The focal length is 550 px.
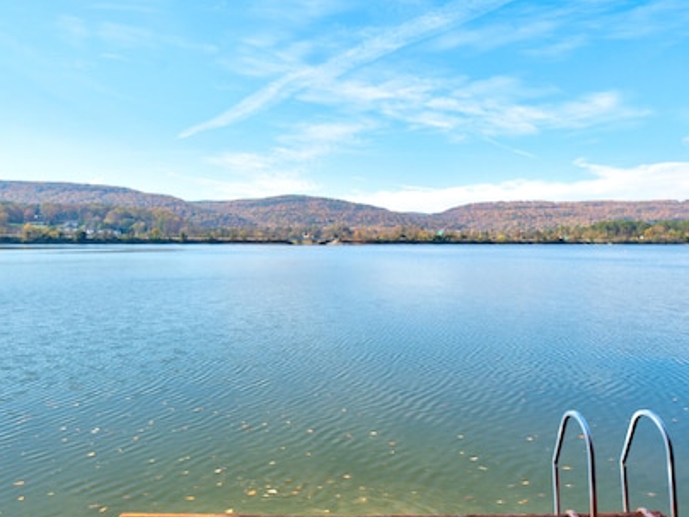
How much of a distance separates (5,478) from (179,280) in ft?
115

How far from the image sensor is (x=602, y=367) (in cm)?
1455

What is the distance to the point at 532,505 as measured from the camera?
7.01 meters

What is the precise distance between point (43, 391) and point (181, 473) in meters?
6.14

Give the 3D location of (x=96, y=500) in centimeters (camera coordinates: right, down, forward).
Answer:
(-319, 313, 750)

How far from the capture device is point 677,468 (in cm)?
802

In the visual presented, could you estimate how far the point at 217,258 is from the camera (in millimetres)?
80449

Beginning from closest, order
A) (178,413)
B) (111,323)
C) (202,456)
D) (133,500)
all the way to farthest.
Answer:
1. (133,500)
2. (202,456)
3. (178,413)
4. (111,323)

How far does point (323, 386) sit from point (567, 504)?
271 inches

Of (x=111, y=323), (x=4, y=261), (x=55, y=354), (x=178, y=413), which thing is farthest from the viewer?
(x=4, y=261)

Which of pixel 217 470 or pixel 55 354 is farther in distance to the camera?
pixel 55 354

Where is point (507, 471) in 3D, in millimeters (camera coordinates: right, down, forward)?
(2422, 3146, 8133)

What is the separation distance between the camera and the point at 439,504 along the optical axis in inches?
282

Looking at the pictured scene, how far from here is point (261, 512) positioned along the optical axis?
7.00 metres

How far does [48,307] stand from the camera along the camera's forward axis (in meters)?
26.9

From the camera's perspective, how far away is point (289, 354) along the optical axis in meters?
16.6

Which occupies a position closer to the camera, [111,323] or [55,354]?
[55,354]

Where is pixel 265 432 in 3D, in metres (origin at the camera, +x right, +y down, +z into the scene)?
(-1.37, 3.07, 9.99)

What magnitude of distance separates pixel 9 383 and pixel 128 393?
3262 mm

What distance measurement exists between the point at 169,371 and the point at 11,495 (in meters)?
6.93

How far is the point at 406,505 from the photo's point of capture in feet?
23.3

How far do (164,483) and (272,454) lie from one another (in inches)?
65.7

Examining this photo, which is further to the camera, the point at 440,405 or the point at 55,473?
the point at 440,405
